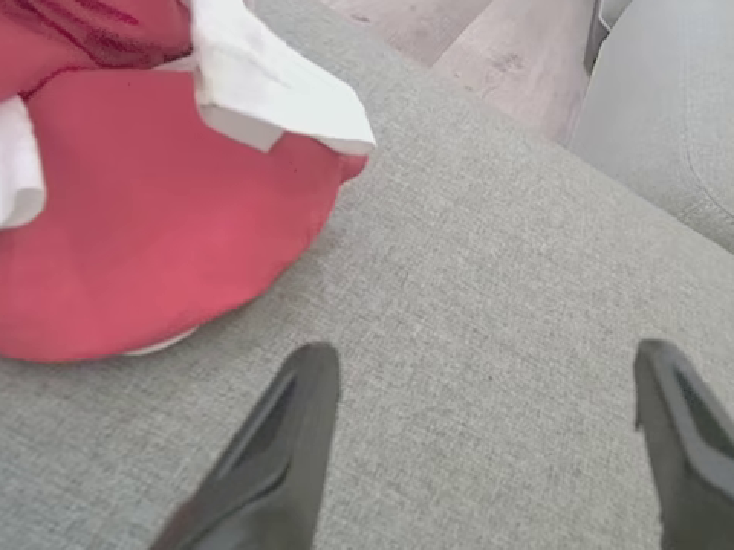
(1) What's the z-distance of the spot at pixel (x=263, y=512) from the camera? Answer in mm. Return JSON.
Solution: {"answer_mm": 80}
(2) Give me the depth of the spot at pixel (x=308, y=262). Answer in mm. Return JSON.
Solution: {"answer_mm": 223}
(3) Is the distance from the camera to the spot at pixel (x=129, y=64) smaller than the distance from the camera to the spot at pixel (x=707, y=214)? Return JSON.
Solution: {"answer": true}
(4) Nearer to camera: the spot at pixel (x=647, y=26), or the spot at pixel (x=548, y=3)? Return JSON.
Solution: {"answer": "spot at pixel (x=647, y=26)"}
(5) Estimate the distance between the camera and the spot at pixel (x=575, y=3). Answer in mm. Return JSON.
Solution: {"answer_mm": 2091}
